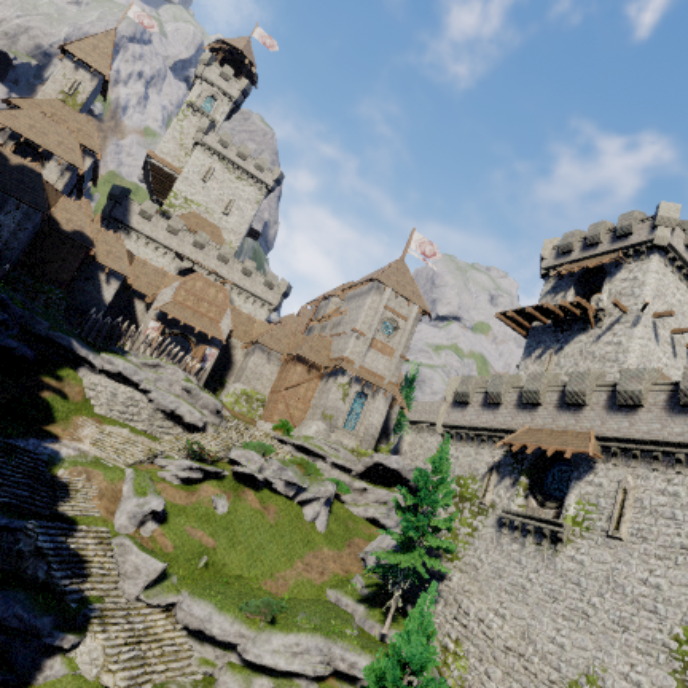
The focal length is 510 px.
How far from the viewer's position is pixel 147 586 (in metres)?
23.7

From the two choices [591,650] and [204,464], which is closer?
[591,650]

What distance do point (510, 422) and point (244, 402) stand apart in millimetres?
26161

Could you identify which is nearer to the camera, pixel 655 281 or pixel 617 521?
pixel 617 521

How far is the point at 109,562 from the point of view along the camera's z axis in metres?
24.0

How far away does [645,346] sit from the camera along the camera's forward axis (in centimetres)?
3067

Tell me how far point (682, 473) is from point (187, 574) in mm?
23173

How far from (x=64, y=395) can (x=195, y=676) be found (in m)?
18.9

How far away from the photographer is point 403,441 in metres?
60.0

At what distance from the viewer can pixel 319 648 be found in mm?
21447

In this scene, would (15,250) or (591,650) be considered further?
(15,250)

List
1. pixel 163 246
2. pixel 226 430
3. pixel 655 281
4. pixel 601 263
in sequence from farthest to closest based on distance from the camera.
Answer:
pixel 163 246 > pixel 226 430 > pixel 601 263 > pixel 655 281

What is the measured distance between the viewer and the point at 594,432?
23187 millimetres

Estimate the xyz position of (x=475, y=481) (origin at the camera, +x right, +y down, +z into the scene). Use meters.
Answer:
(7.92, 8.26, 29.20)

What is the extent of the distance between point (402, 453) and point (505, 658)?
37.5 meters

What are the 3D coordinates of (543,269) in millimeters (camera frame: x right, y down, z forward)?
(16773, -6064, 40839)

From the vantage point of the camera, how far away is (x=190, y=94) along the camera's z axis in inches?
2810

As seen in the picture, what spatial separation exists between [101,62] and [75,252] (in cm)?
2191

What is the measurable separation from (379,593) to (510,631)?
25.9 feet

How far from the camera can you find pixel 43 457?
88.7ft

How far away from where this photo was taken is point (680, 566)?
17618 mm

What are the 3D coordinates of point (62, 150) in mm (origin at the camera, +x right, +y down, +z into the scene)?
(-21298, -14796, 43331)

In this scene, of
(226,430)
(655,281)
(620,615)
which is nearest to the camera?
(620,615)
